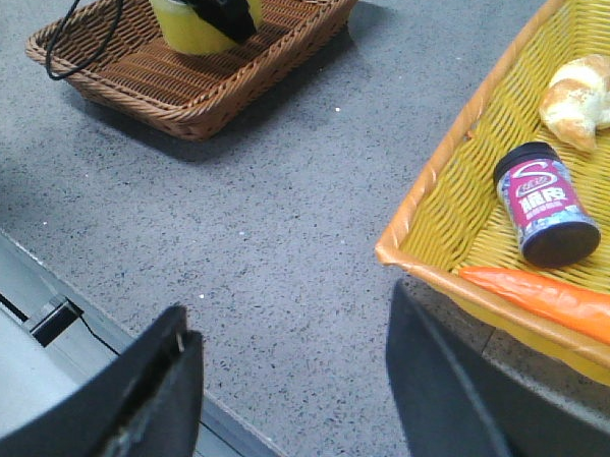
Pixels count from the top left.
Question: If the yellow basket at column 450, row 225 were knocked straight sideways toward the farther of the photo's left and right edges, which edge would it head for, left or right?
Options: right | left
Answer: left

Question: If I push the carrot at column 579, row 308 from its right side, will it move toward the centre or away from the centre of the photo?
Options: away from the centre | toward the centre
Answer: toward the centre

Question: A hand reaching in from which edge of the photo is more likely to knock the brown wicker basket at column 180, row 95, left or right?
Options: left | right
Answer: left

Question: Does the part of the brown wicker basket at column 180, row 95 lie within pixel columns width / 2 to width?
Options: yes | no
Answer: no

Question: If the two vertical halves of the frame changed places, would the carrot at column 579, row 308 be found to the right of the centre line?
Options: no | yes
Answer: no

Question: To set a sponge in the opposite half of the image from the part of the yellow basket at column 450, row 225, should the robot put it in the left or right half?
Options: right | left
Answer: left

